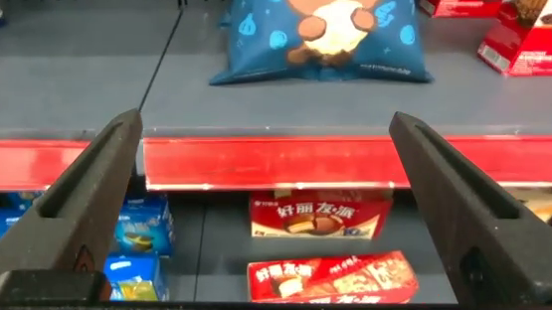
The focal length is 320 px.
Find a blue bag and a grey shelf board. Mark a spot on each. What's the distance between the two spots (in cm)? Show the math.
Blue bag: pixel (324, 23), depth ≈ 27.8 cm
Grey shelf board: pixel (477, 102), depth ≈ 28.4 cm
Gap across the image ≈ 15.3 cm
Depth gap = 28.4 − 27.8 = 0.6 cm
Distance = √(gap across the image² + depth gap²) = √(15.3² + 0.6²) = 15.3 cm
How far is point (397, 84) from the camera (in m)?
0.309
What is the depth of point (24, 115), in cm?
27.2
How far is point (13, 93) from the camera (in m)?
0.300
